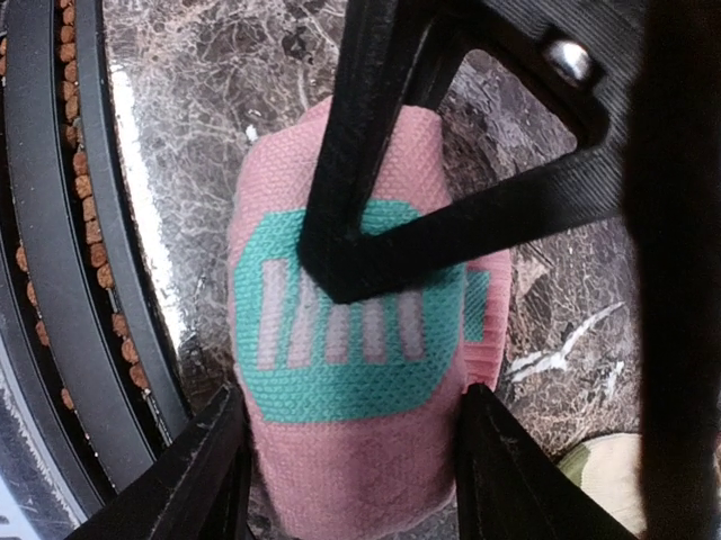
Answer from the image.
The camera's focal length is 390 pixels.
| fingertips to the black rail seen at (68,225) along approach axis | 1.4in |
